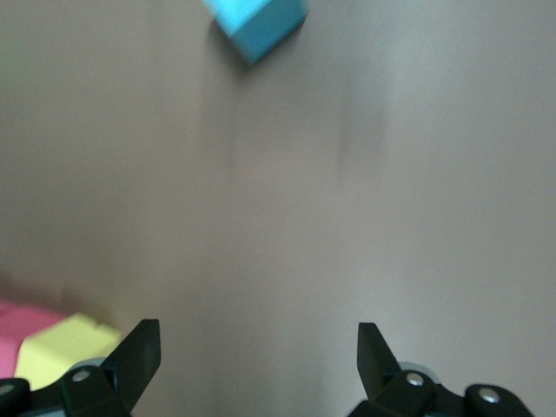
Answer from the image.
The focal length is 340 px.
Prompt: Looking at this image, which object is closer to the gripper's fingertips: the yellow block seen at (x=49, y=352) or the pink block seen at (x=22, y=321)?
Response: the yellow block

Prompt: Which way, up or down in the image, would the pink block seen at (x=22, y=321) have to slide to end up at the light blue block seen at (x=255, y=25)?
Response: up

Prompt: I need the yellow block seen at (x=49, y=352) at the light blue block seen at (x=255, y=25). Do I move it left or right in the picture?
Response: right

